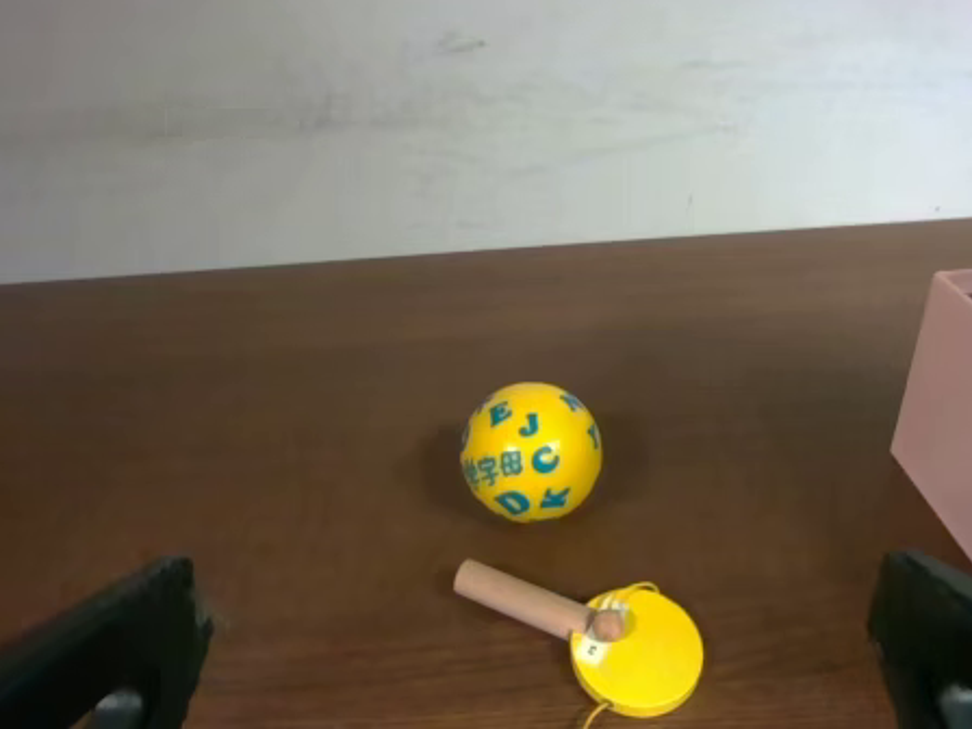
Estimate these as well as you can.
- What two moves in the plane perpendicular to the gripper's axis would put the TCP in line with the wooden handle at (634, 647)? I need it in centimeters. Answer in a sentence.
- It's 3.5 cm right and 14.8 cm down in the gripper's frame.
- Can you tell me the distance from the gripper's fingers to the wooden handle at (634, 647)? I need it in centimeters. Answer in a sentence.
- Measured at the fingertips, my distance to the wooden handle at (634, 647) is 19.1 cm.
